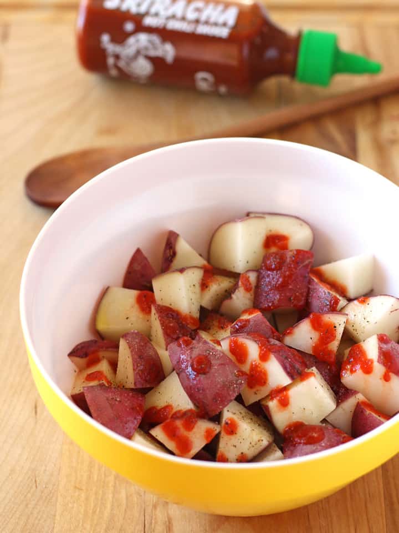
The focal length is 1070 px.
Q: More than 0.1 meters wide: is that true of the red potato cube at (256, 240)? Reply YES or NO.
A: NO
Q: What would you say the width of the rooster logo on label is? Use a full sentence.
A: The rooster logo on label is roughly 0.040 meters across.
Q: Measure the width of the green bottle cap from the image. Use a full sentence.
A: The estimated width of the green bottle cap is 0.030 meters.
